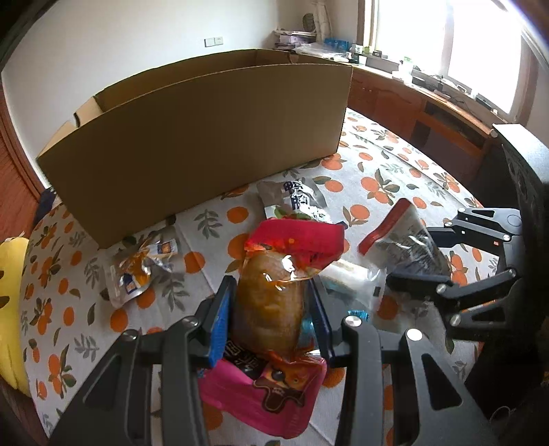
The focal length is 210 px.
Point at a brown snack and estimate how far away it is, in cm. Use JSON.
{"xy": [267, 308], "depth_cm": 9.0}
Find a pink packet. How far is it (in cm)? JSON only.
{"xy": [271, 395], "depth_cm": 7.0}
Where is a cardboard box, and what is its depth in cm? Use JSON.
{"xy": [176, 135], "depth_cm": 13.5}
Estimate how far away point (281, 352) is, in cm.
8.4
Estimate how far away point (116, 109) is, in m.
0.093
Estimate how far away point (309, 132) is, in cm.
20.7
